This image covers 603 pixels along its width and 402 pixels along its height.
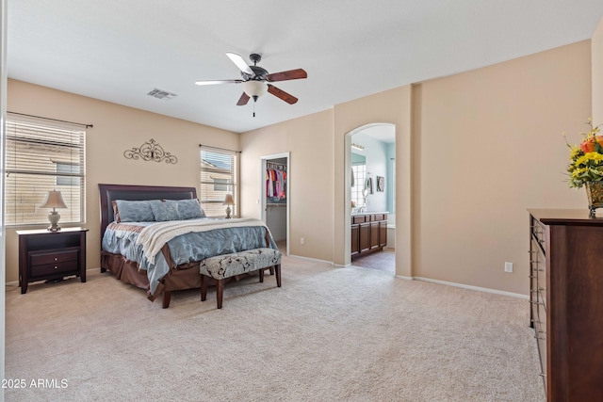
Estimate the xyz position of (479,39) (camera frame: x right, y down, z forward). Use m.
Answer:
(1.72, -1.57, 2.73)

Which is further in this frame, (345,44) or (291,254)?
(291,254)

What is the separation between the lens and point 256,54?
296 cm

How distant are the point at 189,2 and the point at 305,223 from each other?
3.77 meters

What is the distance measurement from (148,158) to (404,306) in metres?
4.65

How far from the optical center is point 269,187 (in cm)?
639

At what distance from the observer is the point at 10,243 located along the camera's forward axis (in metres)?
3.60

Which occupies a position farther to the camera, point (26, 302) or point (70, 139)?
point (70, 139)

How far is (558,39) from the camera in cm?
274

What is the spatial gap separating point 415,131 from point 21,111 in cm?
525

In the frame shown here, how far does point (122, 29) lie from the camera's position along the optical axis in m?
2.58

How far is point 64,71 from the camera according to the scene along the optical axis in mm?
3391

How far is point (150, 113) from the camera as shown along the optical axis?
4.96 m

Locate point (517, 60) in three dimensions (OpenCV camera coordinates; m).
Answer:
(2.39, -1.55, 3.12)

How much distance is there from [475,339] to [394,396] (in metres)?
1.04

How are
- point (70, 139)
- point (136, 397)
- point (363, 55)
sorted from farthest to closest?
1. point (70, 139)
2. point (363, 55)
3. point (136, 397)

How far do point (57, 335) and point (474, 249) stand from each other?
423 cm

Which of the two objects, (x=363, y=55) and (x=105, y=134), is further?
(x=105, y=134)

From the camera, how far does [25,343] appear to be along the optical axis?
213 centimetres

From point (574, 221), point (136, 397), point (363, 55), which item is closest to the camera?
point (574, 221)

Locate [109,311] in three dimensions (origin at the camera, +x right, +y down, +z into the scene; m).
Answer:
(-1.89, 1.09, 2.77)

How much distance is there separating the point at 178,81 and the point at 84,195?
228 centimetres

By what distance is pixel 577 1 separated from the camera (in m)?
2.21
